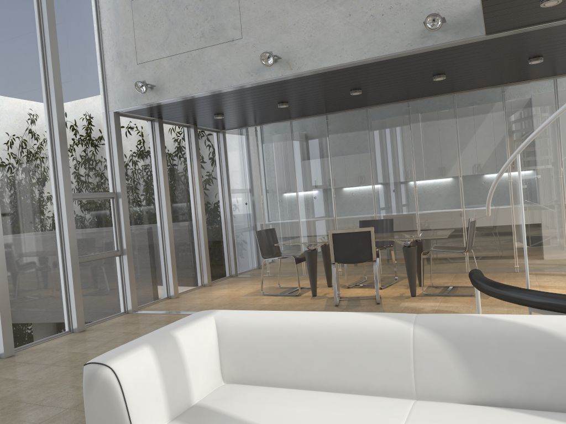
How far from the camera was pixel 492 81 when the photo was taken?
22.0 ft

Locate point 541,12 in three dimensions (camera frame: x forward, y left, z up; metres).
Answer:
(4.08, -2.16, 1.66)

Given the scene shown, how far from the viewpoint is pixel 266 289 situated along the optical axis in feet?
24.6

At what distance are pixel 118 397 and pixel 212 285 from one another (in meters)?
6.26

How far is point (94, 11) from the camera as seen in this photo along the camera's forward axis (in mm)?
6432

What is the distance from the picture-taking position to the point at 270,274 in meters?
8.69

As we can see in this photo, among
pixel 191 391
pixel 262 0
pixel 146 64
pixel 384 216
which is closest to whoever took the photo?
pixel 191 391

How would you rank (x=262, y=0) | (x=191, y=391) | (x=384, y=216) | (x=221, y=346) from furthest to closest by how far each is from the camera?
(x=384, y=216)
(x=262, y=0)
(x=221, y=346)
(x=191, y=391)

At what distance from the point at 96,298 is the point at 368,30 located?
4.48m

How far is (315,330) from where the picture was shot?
2442 mm

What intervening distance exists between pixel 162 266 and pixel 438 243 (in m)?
4.19

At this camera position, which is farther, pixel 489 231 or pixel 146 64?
pixel 489 231

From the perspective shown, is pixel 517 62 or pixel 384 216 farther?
pixel 384 216

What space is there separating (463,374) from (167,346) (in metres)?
1.35

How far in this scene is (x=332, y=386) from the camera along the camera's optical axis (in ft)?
7.78

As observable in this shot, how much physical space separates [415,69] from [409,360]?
4.24 m

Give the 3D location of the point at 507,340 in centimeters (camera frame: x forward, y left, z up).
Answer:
(207, -95, -54)

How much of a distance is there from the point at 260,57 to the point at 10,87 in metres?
2.69

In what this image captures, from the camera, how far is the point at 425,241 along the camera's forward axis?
7.57 m

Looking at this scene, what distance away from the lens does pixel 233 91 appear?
5.97m

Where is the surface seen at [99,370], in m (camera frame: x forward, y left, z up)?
(2.07, 0.77, -0.67)

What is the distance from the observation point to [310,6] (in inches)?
207

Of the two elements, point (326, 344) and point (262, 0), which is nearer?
point (326, 344)
